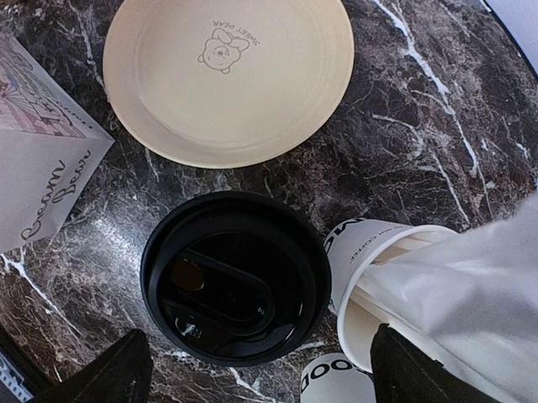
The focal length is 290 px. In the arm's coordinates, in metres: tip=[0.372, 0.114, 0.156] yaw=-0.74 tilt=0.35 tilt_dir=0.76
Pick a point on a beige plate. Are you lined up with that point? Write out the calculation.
Beige plate: at (227, 75)
Where the gripper would land: (261, 322)
Error right in the image ≈ -0.023 m
Error up in the image ≈ 0.141 m
Image right, in the arm's axes = (cos(yaw), sin(yaw)) = (cos(-0.74), sin(-0.74)) = (0.738, -0.674)
Image up, in the arm's axes = (-sin(yaw), cos(yaw)) = (0.674, 0.738)
Move = error right · image right + error up · image up = -0.023 · (0.738, -0.674) + 0.141 · (0.674, 0.738) = (0.078, 0.120) m
Target = tip + move = (0.372, 0.114) + (0.078, 0.120) = (0.450, 0.234) m
Length of the move = √(0.078² + 0.120²) = 0.143 m
Lined up (within 0.02 m)? 0.143 ≥ 0.02, so no
